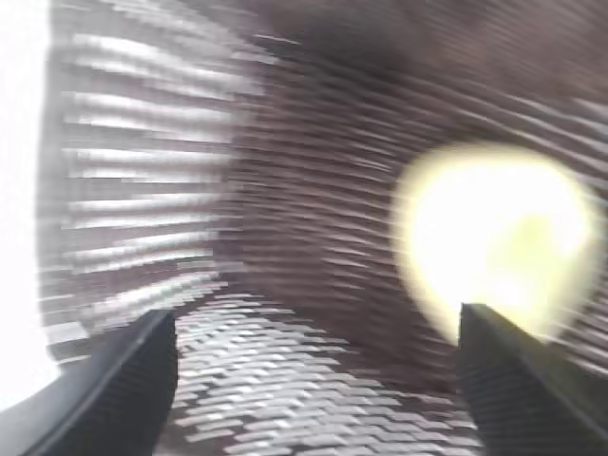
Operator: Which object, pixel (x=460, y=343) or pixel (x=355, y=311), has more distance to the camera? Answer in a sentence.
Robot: Pixel (x=355, y=311) is further.
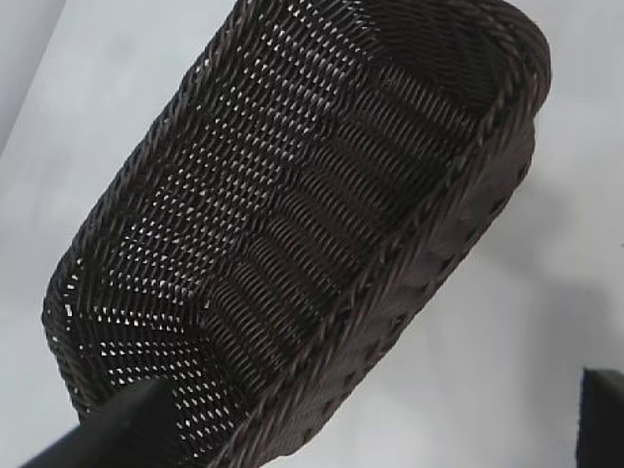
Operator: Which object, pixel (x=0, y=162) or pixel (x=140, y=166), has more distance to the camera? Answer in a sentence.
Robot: Pixel (x=0, y=162) is further.
